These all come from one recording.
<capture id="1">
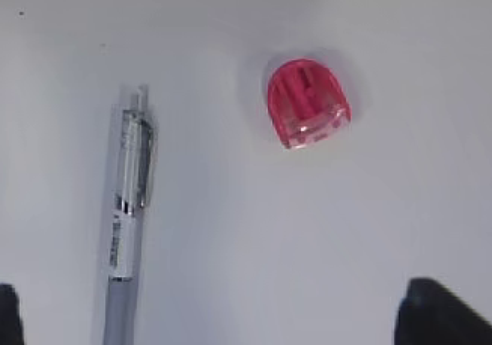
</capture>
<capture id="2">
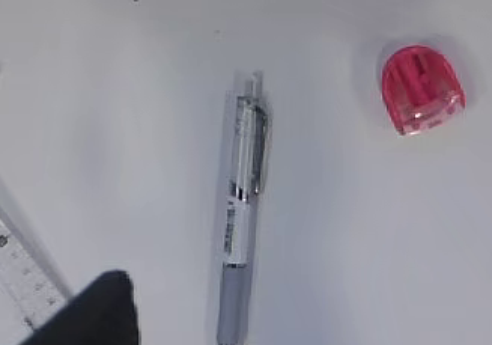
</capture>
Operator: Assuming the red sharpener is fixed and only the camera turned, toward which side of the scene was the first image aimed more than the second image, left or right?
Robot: right
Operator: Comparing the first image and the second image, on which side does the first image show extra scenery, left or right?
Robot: right
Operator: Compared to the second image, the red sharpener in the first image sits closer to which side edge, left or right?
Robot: left
